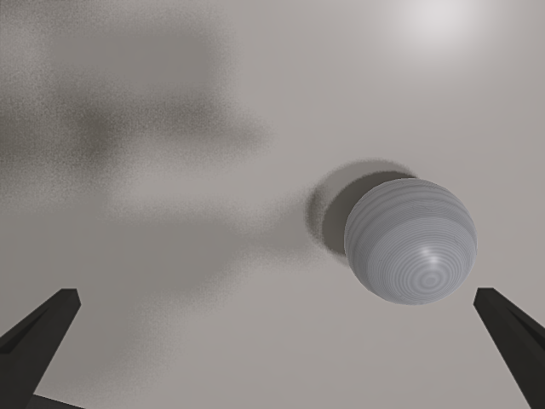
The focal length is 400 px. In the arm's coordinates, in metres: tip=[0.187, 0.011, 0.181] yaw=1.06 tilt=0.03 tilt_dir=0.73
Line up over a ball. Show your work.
Ball: at (410, 241)
Spot straight below the gripper: (268, 139)
Offset right in the image ≈ 0.053 m
Offset up in the image ≈ -0.025 m
Image right, in the arm's axes = (cos(yaw), sin(yaw)) = (cos(1.06), sin(1.06)) = (0.489, 0.872)
Image up, in the arm's axes = (-sin(yaw), cos(yaw)) = (-0.872, 0.489)
Move = offset right × image right + offset up × image up = 0.053 × (0.489, 0.872) + (-0.025) × (-0.872, 0.489) = (0.048, 0.034) m
New position = tip + move = (0.187, 0.011) + (0.048, 0.034) = (0.235, 0.045) m
Length of the move = √(0.048² + 0.034²) = 0.059 m
Lined up before the move (within 0.02 m)? 0.059 ≥ 0.02, so no
